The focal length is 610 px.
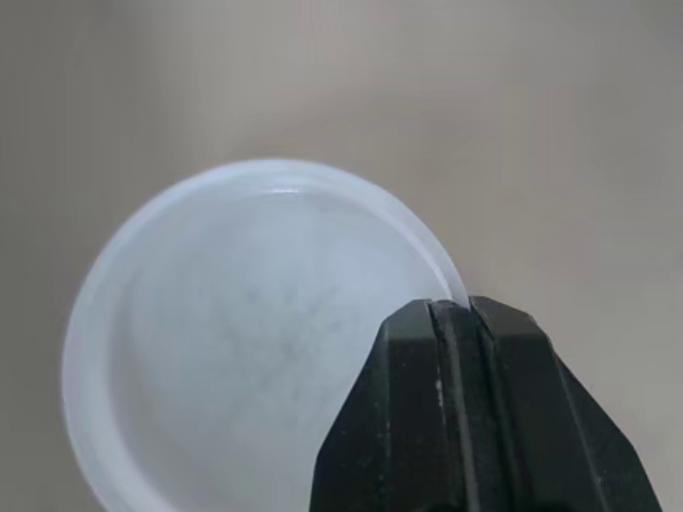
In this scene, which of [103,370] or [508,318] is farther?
[103,370]

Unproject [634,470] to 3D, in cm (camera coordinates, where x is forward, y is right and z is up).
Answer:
(5.9, 3.0, -2.2)

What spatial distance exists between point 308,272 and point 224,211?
18 mm

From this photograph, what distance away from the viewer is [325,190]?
0.362 ft

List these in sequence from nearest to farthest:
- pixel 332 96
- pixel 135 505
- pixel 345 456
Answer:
pixel 345 456, pixel 135 505, pixel 332 96

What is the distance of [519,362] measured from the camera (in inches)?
2.64

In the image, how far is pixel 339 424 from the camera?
0.07m

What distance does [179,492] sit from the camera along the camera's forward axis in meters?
0.10

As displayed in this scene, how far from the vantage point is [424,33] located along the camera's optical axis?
0.439 ft

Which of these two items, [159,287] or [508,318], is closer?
[508,318]

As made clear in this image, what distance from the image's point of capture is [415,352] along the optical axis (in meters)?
0.07

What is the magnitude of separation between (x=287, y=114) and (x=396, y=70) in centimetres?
2.6

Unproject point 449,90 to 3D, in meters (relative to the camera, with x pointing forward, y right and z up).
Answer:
(0.131, 0.023, 0.036)

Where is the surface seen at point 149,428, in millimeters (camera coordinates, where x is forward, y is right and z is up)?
(105, -32, -29)

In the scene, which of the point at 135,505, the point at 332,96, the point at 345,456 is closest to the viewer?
the point at 345,456

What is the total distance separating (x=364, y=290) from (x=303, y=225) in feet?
0.05

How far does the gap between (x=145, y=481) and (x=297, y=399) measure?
2.8 cm

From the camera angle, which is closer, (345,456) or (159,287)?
(345,456)

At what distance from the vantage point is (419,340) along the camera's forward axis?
72 mm

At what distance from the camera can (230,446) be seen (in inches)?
4.21

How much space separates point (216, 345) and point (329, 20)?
0.245 feet

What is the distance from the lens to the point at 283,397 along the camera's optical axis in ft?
0.36
